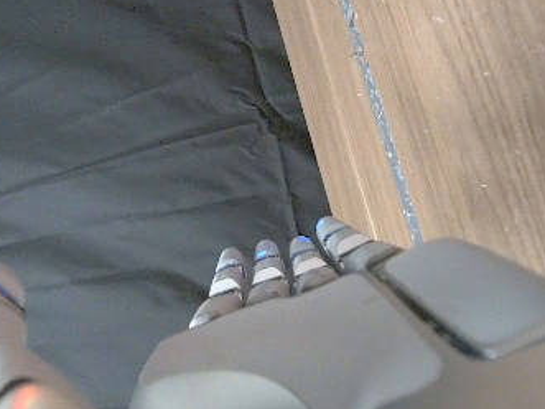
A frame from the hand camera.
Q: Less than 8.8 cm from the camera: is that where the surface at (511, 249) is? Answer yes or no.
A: No
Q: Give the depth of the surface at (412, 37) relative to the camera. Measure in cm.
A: 23.8 cm
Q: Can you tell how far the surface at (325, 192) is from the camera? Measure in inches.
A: 23.4 in
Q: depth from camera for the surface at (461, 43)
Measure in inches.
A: 7.8 in
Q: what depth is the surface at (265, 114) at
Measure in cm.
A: 59.9 cm
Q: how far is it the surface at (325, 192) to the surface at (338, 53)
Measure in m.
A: 0.255 m
